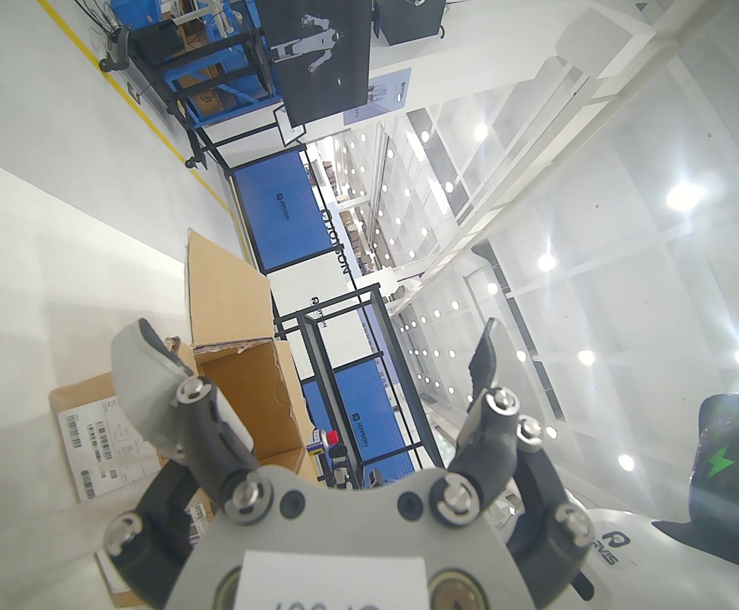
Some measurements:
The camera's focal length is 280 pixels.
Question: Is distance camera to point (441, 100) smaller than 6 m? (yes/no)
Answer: Yes

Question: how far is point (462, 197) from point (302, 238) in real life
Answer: Approx. 3.25 m

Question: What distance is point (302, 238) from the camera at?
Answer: Approx. 3.51 m

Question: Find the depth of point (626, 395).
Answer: Approx. 3.84 m

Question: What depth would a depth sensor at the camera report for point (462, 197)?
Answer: Approx. 5.01 m

